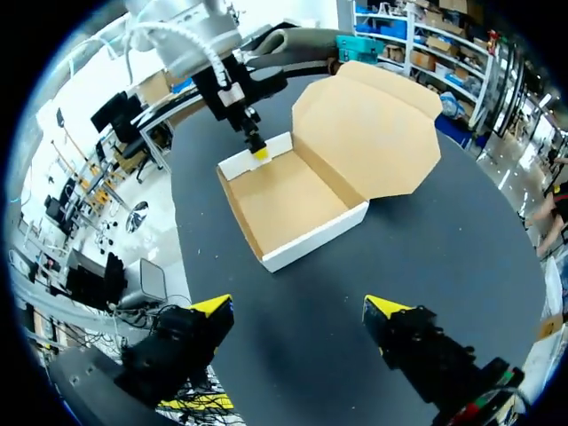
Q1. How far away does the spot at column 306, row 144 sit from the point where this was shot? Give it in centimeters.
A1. roughly 28.9cm

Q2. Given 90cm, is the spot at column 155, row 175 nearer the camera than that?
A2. no

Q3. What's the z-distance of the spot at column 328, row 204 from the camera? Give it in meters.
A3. roughly 0.271m

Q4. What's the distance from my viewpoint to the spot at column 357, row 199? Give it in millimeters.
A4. roughly 236mm

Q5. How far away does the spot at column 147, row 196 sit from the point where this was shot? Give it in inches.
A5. roughly 59.5in

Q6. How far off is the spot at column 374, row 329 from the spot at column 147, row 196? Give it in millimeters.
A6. roughly 2202mm

